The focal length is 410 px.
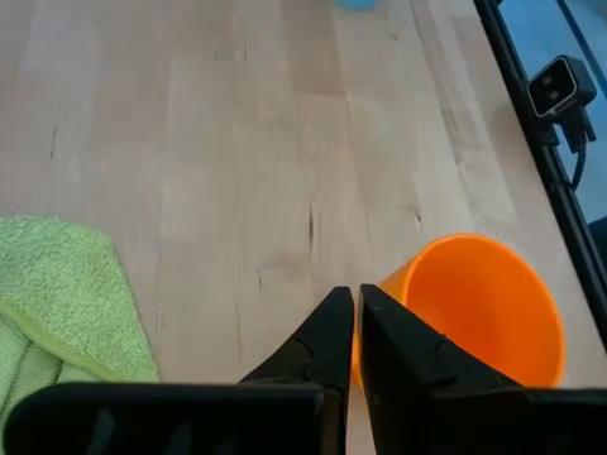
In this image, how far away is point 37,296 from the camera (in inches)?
7.43

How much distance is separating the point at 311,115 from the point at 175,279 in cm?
16.7

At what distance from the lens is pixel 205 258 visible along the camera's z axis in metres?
0.253

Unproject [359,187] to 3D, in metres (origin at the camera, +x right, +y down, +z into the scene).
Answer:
(0.042, -0.030, 0.307)

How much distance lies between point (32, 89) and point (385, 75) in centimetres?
27.3

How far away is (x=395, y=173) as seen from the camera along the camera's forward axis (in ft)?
1.059

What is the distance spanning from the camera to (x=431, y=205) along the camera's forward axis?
319 mm

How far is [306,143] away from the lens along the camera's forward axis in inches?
12.28

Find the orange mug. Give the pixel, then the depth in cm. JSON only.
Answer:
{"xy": [479, 310], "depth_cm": 23.0}

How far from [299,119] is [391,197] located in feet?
0.308

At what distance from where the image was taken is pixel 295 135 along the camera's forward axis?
1.023 feet

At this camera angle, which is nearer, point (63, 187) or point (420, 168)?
point (63, 187)

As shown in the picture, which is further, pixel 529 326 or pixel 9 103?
pixel 9 103

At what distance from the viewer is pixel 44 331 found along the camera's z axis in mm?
188

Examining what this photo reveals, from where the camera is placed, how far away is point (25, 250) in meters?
0.200

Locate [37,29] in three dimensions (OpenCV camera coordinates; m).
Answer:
(-0.185, -0.137, 0.290)

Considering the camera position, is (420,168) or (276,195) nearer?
(276,195)

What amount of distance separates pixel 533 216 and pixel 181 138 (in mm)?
291
